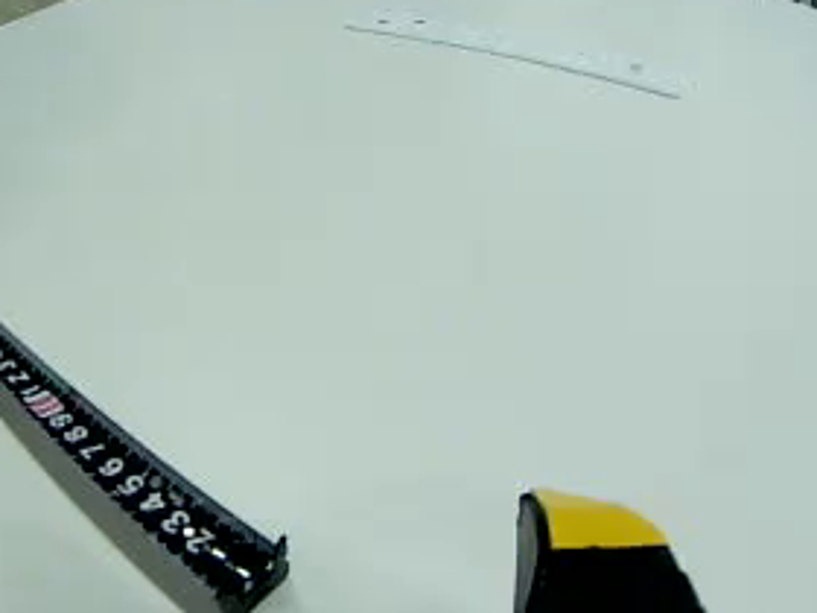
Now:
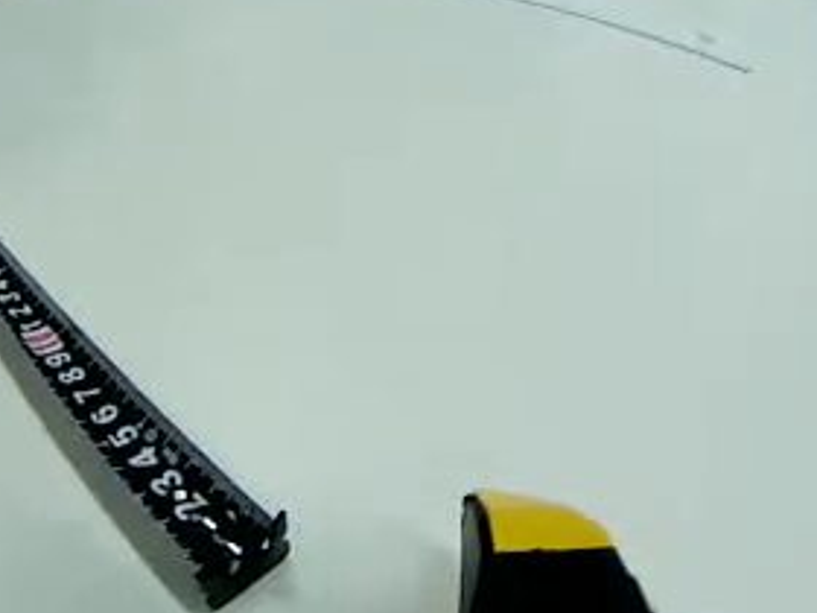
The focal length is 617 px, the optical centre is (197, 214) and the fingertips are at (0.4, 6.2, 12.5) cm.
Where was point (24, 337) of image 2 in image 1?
[27, 401]
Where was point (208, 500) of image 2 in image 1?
[215, 534]
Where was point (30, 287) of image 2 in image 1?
[24, 355]
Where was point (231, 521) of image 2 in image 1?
[238, 549]
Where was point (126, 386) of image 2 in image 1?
[129, 440]
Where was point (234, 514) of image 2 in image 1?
[239, 543]
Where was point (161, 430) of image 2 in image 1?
[165, 477]
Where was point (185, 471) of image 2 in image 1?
[191, 511]
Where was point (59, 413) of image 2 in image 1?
[69, 468]
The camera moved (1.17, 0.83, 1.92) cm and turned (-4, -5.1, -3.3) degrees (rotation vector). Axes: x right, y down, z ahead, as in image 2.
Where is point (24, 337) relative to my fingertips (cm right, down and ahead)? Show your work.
Same point in image 1: (27, 401)
Lens distortion: too large to triangulate
Depth by eye ≈ 19.7 cm
Right of the camera ≈ -5.7 cm
Down from the camera ≈ 4.1 cm
Offset = (right, down, depth) - fingertips = (-5.7, 4.1, 19.7) - (0.4, 6.2, 12.5) = (-6.1, -2.1, 7.2) cm
Would the fingertips close on that exact spot? no
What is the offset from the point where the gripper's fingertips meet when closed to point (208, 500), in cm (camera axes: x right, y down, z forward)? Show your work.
Same point in image 1: (215, 534)
Lens distortion: large, but it mostly cancels out here
Without the rotation = (215, 534) rotated by (4, 5.1, 3.3) degrees = (252, 485)
Shift in x = 252 - 208 = 44 px
Pixels from centre = 252 - 197 = 55 px
Depth = (focal length × move right - pixels from centre × move ahead) / shift = (617 × 1.17 - 55 × 1.92) / 44 = (721.89 - 105.6) / 44 = 616.29 / 44 = 14.0 cm
Right of the camera ≈ 0.3 cm
Down from the camera ≈ 7.0 cm
Offset = (right, down, depth) - fingertips = (0.3, 7.0, 14.0) - (0.4, 6.2, 12.5) = (-0.1, 0.8, 1.5) cm
Would the fingertips close on that exact spot? maybe
